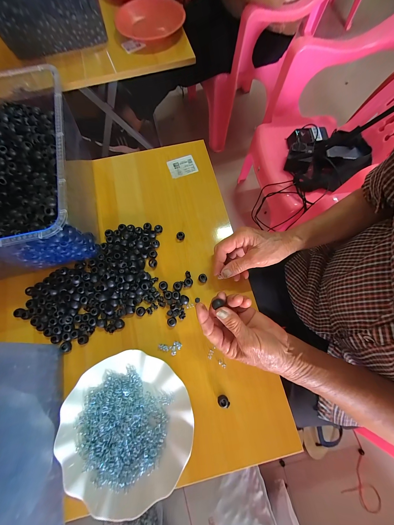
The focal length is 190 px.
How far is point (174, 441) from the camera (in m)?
0.27
